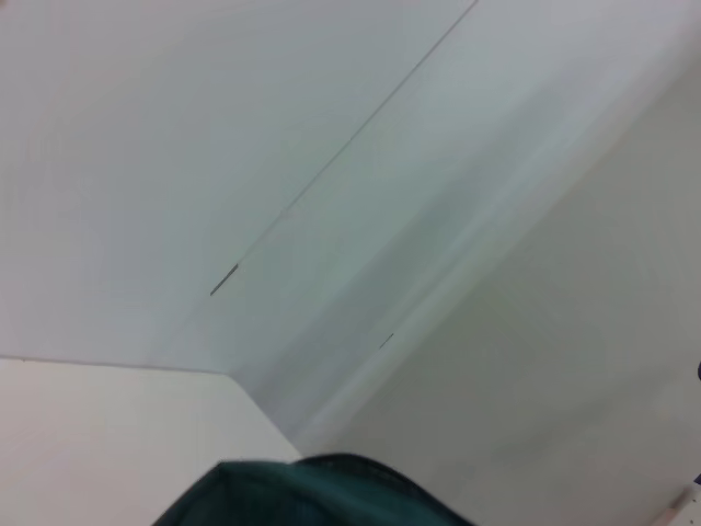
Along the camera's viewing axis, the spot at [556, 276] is 5 feet out.
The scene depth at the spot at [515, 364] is 5 feet.
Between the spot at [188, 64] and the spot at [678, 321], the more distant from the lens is the spot at [678, 321].
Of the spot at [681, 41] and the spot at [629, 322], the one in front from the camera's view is the spot at [681, 41].
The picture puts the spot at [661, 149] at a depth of 5 feet.
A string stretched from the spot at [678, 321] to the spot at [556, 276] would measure 1 foot.
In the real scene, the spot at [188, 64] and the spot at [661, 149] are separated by 5 feet, point to point.
